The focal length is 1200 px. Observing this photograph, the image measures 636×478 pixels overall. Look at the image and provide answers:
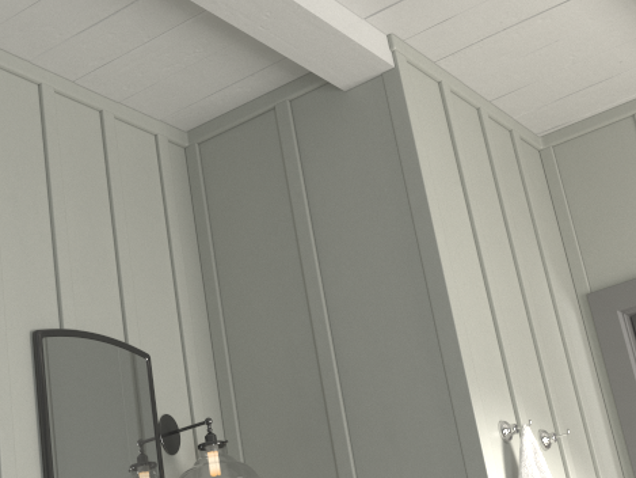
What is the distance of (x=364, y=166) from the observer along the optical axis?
3.34m

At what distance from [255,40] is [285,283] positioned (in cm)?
68

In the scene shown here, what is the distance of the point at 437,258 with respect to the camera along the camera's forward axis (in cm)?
314

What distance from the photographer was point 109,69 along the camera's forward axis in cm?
327

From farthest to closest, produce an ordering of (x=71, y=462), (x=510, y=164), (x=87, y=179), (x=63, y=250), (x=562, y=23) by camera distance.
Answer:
(x=510, y=164)
(x=562, y=23)
(x=87, y=179)
(x=63, y=250)
(x=71, y=462)

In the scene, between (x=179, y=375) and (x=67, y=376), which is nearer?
(x=67, y=376)

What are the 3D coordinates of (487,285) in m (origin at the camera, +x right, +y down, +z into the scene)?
(0.47, 0.13, 3.35)

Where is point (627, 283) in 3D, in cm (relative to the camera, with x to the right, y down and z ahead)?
(98, 14, 390)

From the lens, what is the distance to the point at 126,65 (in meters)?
3.27

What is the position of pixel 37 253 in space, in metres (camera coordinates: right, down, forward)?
(-0.70, 0.04, 2.97)

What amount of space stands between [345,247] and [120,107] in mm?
778

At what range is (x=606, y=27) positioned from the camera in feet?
11.6

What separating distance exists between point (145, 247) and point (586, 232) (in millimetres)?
1534

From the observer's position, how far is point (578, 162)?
13.5ft

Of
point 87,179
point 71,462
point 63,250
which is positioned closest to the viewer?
point 71,462

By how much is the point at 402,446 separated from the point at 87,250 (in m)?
0.96

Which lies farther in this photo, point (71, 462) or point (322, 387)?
point (322, 387)

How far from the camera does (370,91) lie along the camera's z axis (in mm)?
3378

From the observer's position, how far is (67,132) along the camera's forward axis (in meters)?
3.23

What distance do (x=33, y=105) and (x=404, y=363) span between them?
119 centimetres

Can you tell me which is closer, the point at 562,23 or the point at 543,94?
the point at 562,23

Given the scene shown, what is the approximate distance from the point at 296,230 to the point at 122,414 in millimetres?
746

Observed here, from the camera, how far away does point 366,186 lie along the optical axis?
3.32 metres
